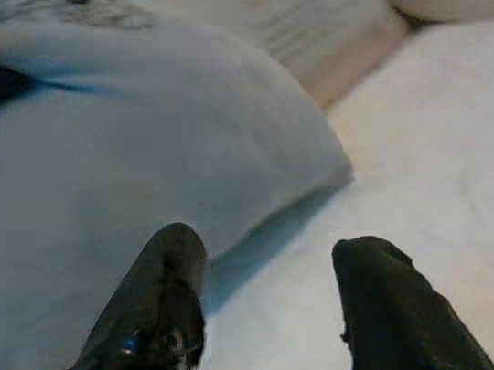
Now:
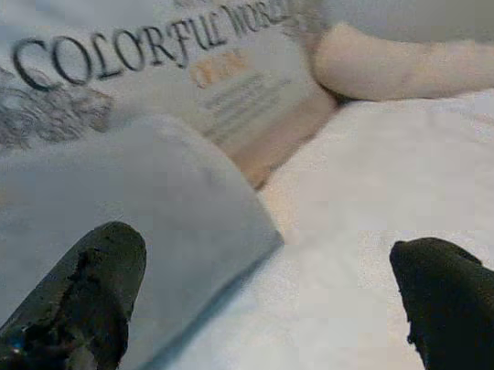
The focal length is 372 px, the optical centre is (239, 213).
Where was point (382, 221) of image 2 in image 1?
[465, 160]
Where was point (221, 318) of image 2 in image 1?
[275, 259]
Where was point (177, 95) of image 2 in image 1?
[230, 14]
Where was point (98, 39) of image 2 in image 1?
out of view
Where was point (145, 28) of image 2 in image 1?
out of view
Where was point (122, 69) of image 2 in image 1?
out of view
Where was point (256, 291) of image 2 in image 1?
[313, 233]
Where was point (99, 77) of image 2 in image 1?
out of view
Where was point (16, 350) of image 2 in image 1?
on the gripper
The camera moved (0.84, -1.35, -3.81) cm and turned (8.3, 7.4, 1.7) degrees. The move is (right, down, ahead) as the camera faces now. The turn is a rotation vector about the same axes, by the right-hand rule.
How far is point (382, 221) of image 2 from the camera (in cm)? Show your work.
Match in image 1: (465, 160)
Lens distortion: small
Without the rotation = (465, 160) rotated by (-8.3, -7.4, -1.7) degrees = (401, 210)
Shift in x = 401 - 382 = 19 px
Pixels from centre = 401 - 239 = 162 px
Depth = (focal length · move right - pixels from centre · move ahead) / shift = (372 · 0.84 - 162 · (-3.81)) / 19 = (312.48 - (-617.22)) / 19 = 929.7 / 19 = 48.9 cm
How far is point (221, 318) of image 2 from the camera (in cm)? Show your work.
Match in image 1: (275, 259)
Lens distortion: small
Without the rotation = (275, 259) rotated by (-8.3, -7.4, -1.7) degrees = (229, 314)
Shift in x = 229 - 221 = 8 px, too small to triangulate
Depth by eye ≈ 38.9 cm
